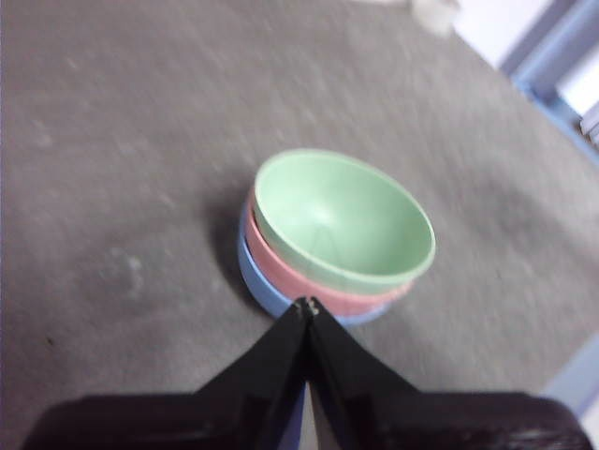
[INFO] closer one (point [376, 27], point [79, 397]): point [79, 397]
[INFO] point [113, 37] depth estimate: 21.0 inches
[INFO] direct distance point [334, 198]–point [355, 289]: 5.8 inches
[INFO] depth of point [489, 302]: 19.8 inches
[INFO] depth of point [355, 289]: 11.4 inches
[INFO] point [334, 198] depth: 16.4 inches
